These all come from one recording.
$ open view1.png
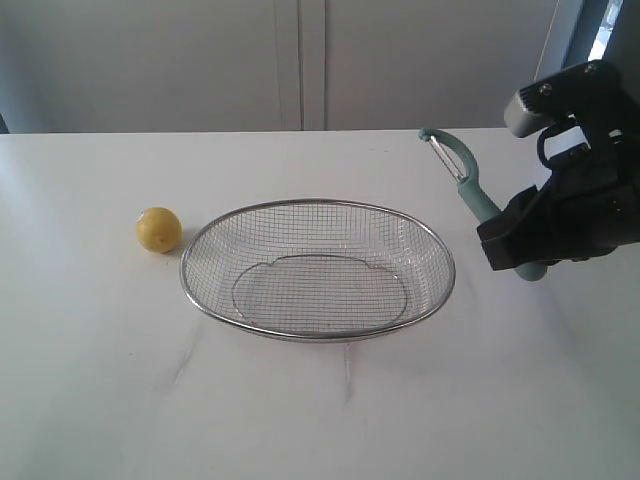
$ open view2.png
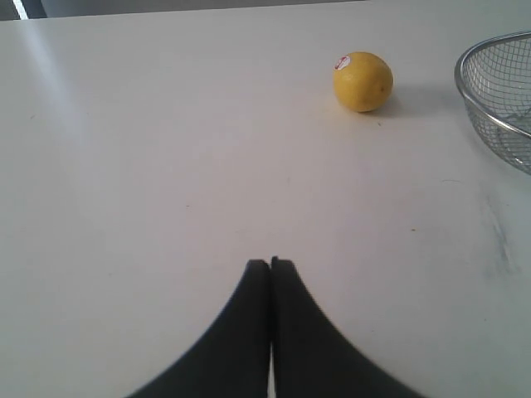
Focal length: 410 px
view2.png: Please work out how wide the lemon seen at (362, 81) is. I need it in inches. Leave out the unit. 2.2
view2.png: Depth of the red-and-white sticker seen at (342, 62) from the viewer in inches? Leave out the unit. 15.7
